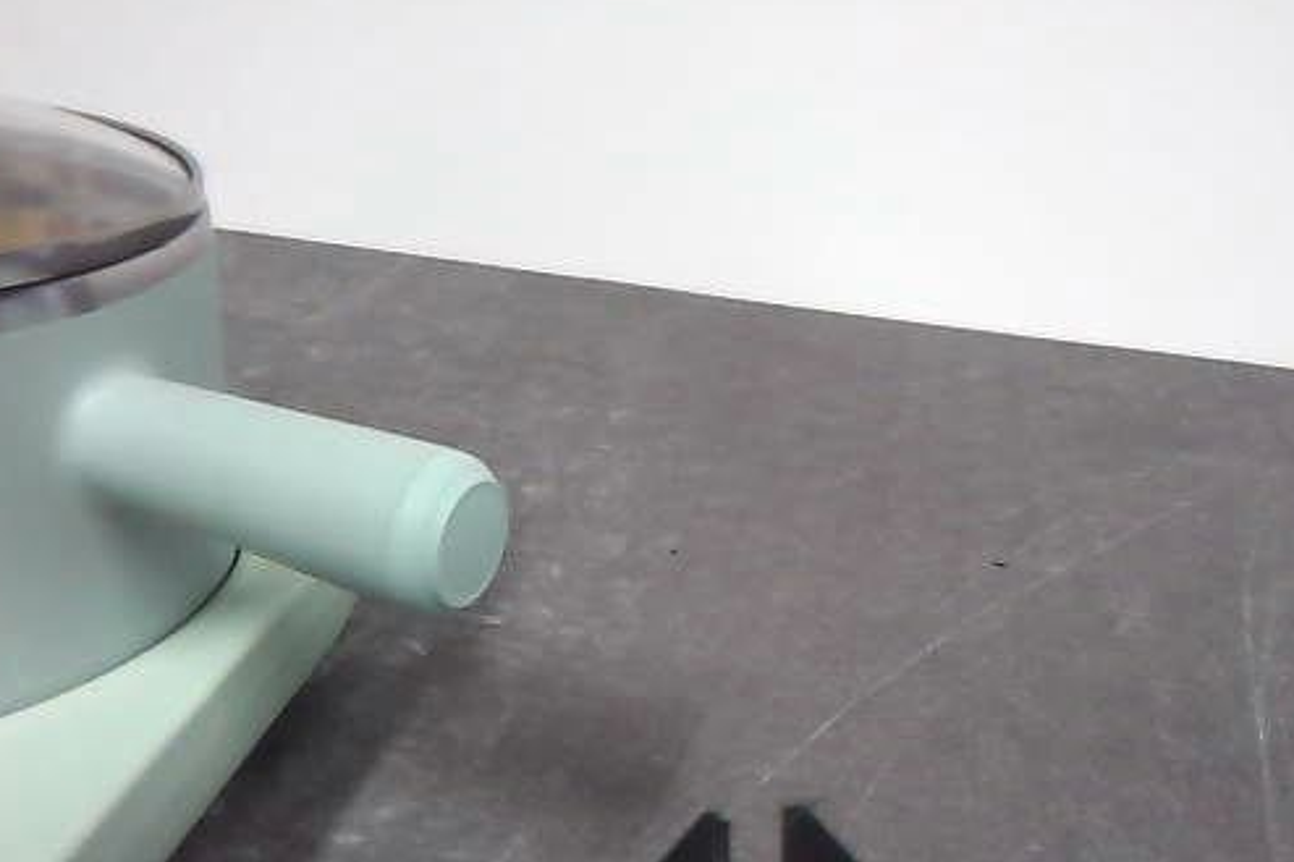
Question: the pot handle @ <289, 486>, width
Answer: 2.8 cm

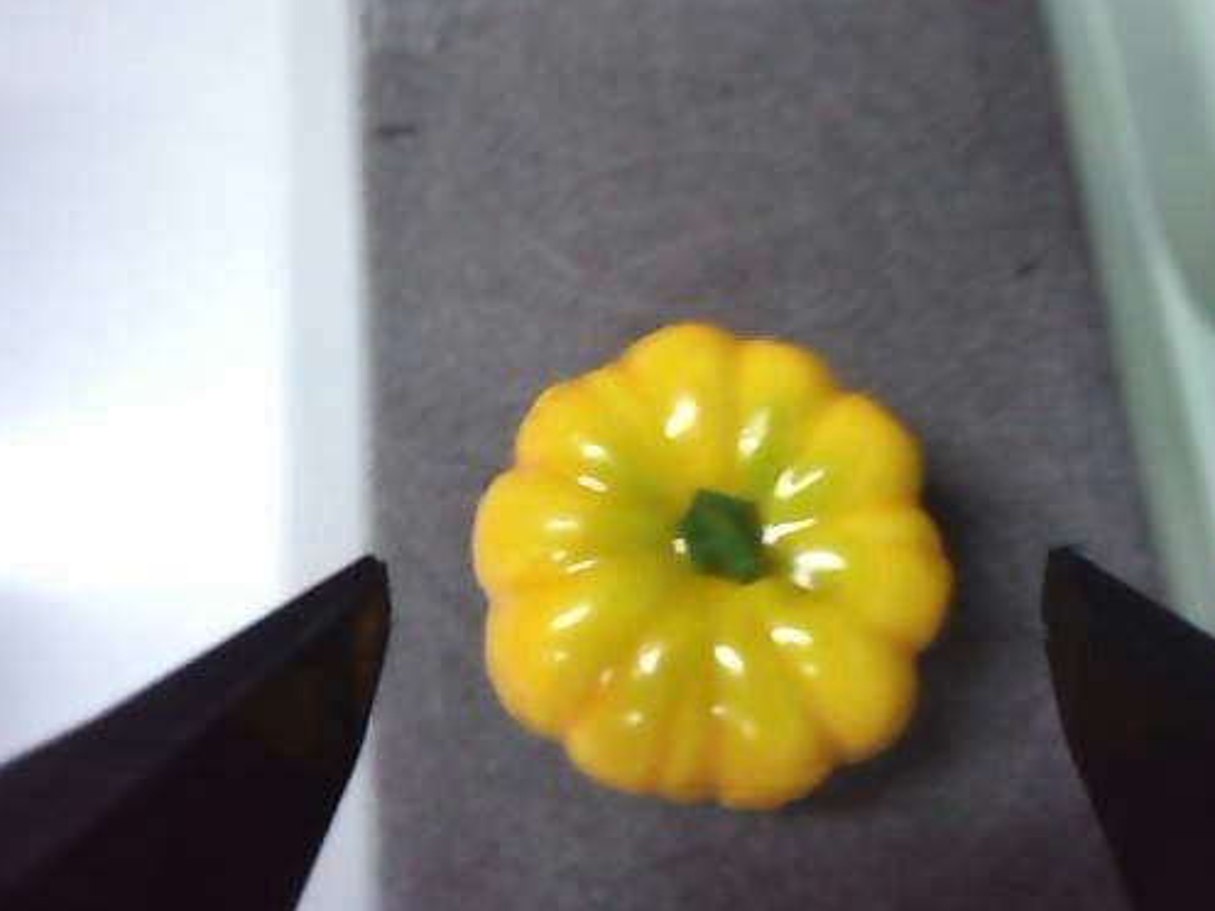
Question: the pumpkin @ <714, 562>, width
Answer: 6.8 cm

